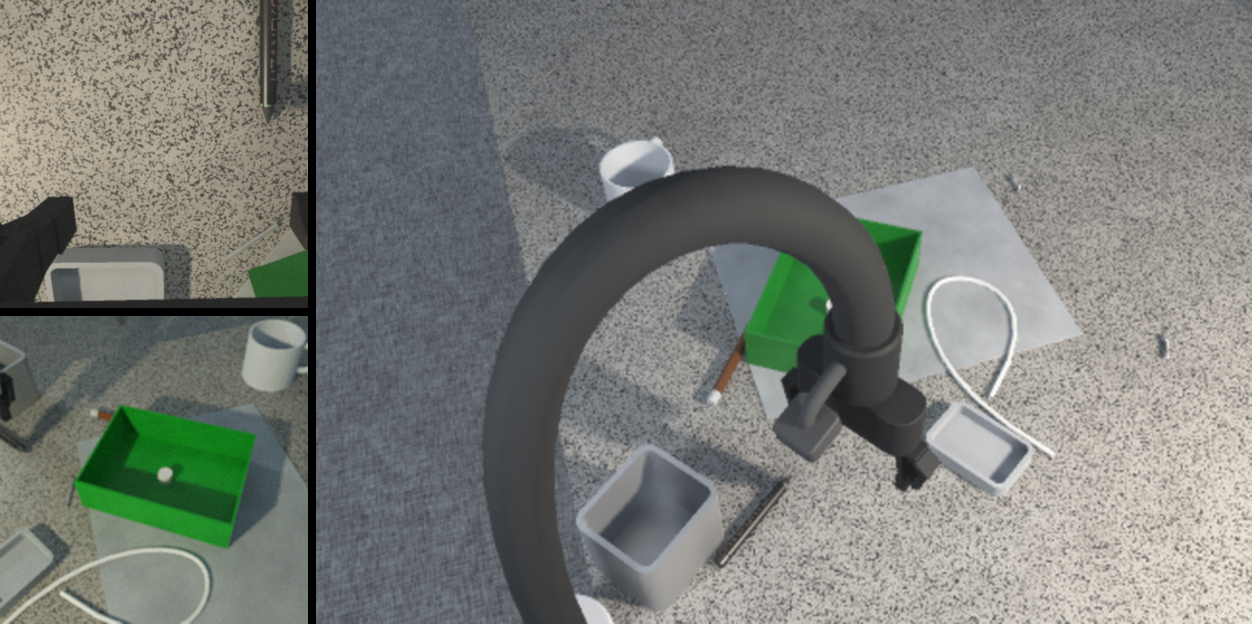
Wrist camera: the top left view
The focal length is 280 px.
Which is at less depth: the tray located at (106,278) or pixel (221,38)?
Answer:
pixel (221,38)
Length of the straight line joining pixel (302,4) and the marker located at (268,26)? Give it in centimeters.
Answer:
3.3 cm
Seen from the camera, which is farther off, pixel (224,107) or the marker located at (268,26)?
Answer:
pixel (224,107)
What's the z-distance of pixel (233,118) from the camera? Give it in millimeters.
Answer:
216 mm
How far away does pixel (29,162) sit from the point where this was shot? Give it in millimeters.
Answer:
243 mm
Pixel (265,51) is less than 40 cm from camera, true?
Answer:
yes
